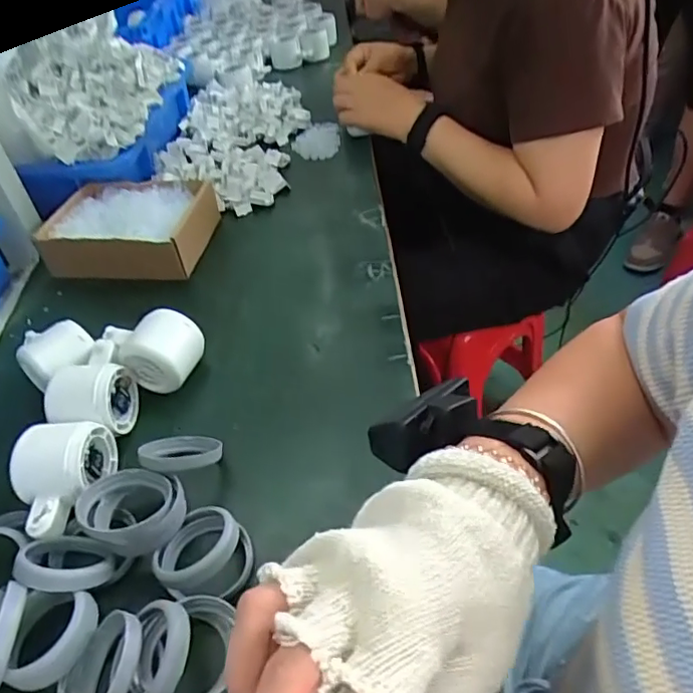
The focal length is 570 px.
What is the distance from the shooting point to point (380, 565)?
20.7 centimetres

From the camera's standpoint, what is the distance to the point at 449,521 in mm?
223

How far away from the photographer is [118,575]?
0.37 meters

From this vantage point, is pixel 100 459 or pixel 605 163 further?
pixel 605 163

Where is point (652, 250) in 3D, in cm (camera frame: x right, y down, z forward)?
(101.5, -31.8, 188.1)

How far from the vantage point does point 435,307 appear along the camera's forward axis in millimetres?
854

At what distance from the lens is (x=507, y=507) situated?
0.24 meters

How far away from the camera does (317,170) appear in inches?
30.63

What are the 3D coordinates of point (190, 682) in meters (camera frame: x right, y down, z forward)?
(-0.090, 0.195, 0.328)

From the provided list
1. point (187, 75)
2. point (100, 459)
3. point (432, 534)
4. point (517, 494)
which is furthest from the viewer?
point (187, 75)

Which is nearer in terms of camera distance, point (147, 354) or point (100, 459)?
point (100, 459)

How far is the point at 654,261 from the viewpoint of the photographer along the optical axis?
5.831 ft

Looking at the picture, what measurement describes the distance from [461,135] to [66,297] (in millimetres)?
508

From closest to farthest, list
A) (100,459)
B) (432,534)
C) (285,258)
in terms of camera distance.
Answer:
(432,534), (100,459), (285,258)

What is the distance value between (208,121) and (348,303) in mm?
496

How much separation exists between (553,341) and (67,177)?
114.8 centimetres

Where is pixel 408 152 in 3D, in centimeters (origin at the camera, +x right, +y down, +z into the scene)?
(8.2, -25.8, 75.2)

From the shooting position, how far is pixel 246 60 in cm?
101.5

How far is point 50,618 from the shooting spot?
360mm

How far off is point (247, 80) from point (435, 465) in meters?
0.88

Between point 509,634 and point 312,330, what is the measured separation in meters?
0.34

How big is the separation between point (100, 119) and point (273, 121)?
263mm

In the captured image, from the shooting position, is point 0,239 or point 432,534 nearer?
point 432,534
